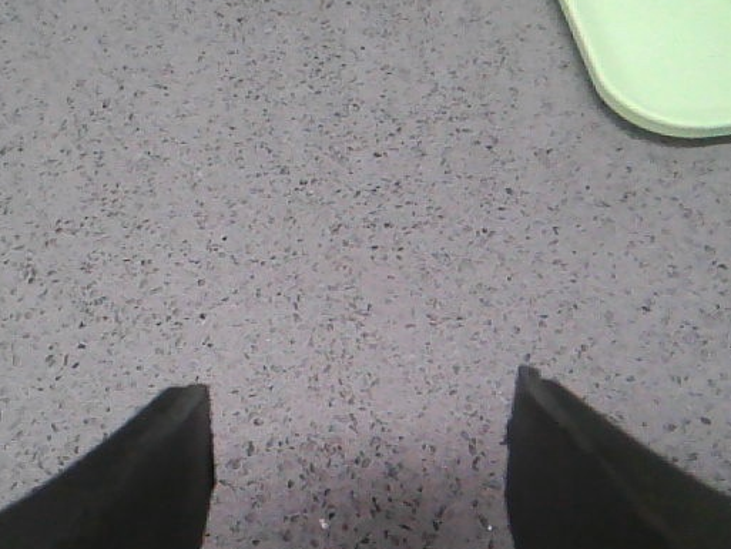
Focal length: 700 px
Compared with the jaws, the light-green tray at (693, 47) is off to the right.
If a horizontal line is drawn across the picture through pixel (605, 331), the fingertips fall below it.
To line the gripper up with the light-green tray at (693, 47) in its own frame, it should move 14.8 cm right and 5.4 cm up.
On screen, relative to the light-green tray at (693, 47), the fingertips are lower.
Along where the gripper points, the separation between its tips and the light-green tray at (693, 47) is 21.7 cm.
